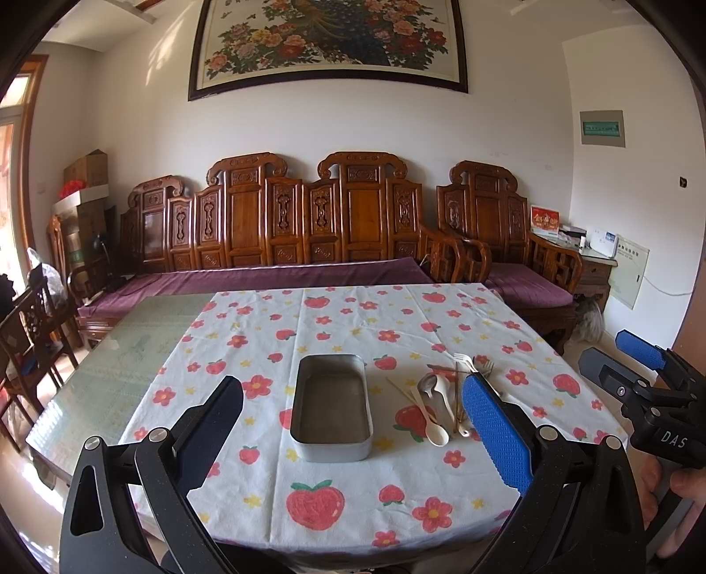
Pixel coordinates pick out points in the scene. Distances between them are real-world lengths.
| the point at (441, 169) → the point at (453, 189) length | 0.5 ft |
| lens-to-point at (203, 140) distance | 4.3 ft |
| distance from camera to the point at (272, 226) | 4.9 ft |
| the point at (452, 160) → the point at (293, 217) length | 3.5 ft |
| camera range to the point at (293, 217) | 4.9 ft |
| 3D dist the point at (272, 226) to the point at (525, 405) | 4.9 ft |
